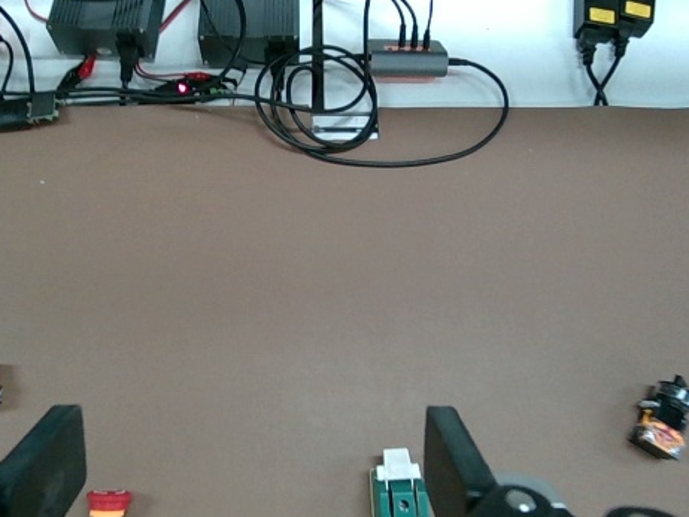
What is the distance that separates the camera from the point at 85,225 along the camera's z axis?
610 millimetres

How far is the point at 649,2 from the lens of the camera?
754 millimetres

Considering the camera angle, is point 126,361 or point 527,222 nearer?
point 126,361

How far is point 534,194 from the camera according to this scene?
0.667 m

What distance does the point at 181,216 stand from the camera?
0.623 meters

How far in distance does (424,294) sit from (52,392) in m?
0.385

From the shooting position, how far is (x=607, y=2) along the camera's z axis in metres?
0.747

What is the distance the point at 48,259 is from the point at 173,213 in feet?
0.461

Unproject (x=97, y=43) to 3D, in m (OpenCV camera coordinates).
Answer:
(-0.296, -0.258, 0.659)

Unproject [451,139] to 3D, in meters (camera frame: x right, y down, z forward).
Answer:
(0.124, -0.141, 0.682)

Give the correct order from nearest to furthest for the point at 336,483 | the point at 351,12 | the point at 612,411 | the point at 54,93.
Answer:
1. the point at 336,483
2. the point at 612,411
3. the point at 54,93
4. the point at 351,12

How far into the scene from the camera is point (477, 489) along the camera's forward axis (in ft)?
0.392

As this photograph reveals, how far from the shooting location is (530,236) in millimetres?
649

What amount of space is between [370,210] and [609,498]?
0.359 meters

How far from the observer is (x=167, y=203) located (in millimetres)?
627

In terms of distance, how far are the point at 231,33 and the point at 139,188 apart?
209mm

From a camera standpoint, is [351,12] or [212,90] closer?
[212,90]

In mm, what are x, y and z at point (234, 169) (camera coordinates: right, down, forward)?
(-125, -102, 647)

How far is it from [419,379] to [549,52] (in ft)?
1.505

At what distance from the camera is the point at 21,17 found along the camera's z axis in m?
0.699

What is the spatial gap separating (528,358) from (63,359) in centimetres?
46.7

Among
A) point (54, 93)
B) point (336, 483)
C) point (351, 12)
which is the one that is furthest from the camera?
point (351, 12)

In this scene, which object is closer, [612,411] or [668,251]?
[612,411]
